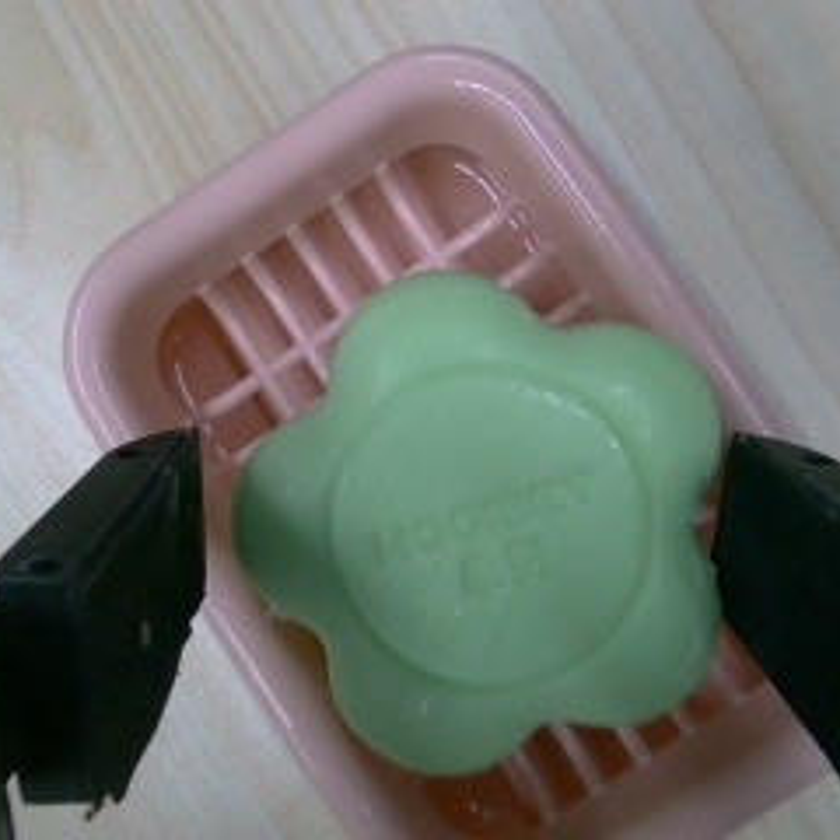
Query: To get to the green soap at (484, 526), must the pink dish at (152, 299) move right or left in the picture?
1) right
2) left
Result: 1
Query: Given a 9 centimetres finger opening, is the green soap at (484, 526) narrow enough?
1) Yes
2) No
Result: 1
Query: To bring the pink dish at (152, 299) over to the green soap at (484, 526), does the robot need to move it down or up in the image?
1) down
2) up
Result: 1
